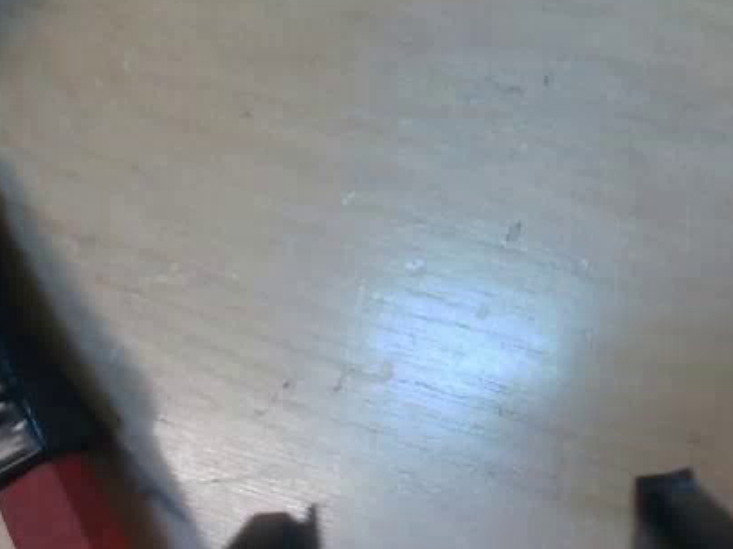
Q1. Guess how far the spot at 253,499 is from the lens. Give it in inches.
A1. I'd say 11.3 in.

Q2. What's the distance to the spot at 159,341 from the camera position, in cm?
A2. It's 29.5 cm away.

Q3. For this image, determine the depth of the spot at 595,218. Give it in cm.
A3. Roughly 26.5 cm from the viewpoint.

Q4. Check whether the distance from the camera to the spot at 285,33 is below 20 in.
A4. Yes

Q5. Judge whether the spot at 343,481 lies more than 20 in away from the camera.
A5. No

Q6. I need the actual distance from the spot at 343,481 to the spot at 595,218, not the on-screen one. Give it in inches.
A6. Best guess: 3.6 in.

